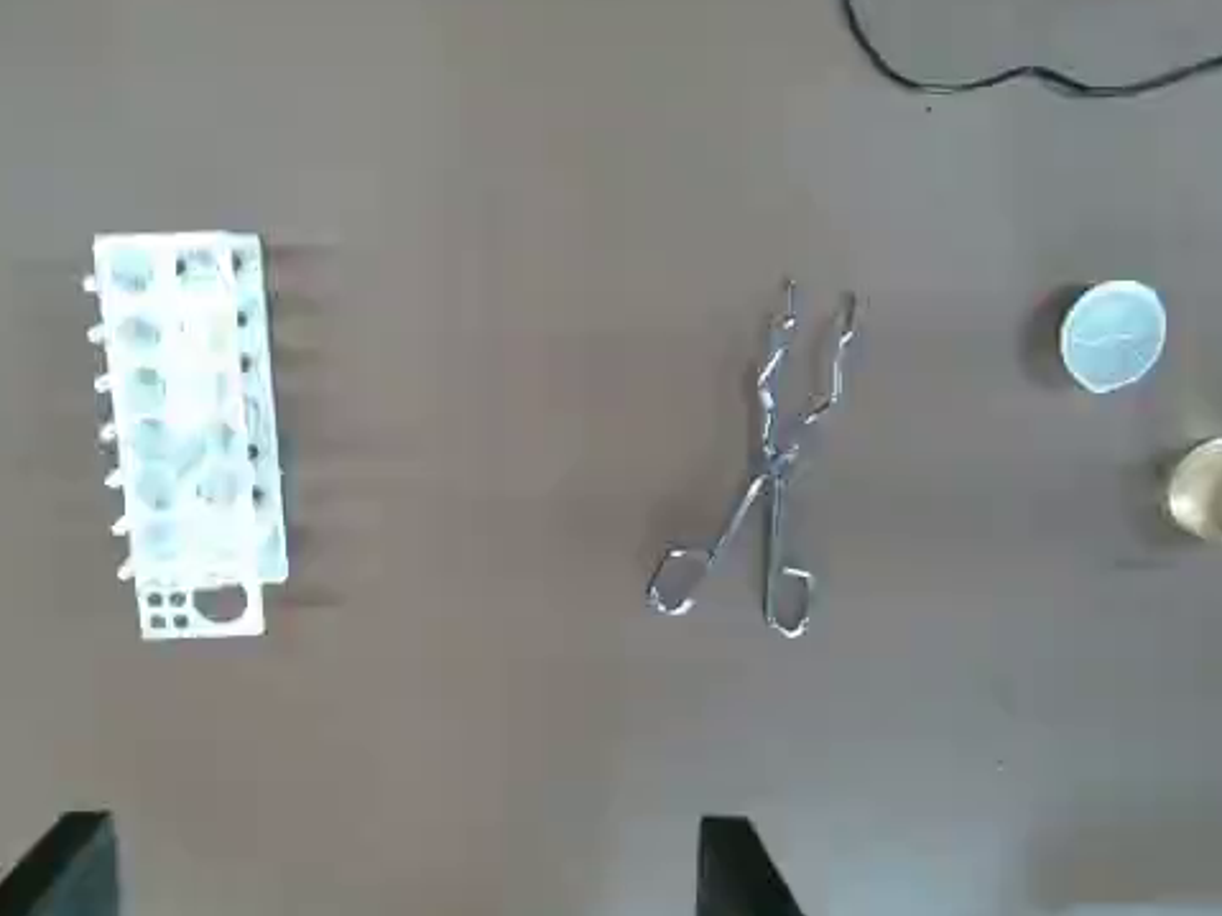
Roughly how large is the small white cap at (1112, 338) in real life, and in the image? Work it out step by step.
Real span ≈ 6.8 cm
Endpoints: (1112, 281), (1112, 391)
Span in pixels = 391 - 281 = 110 px
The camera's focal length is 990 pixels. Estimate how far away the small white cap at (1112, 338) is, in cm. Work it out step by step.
Distance = focal length · real span / span in pixels = 990 · 6.8 / 110 = 61.2 cm
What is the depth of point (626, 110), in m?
0.59
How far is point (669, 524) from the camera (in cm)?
65.5
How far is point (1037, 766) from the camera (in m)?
0.71
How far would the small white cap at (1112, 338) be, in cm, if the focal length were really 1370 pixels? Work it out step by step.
Distance = focal length · real span / span in pixels = 1370 · 6.8 / 110 = 84.7 cm
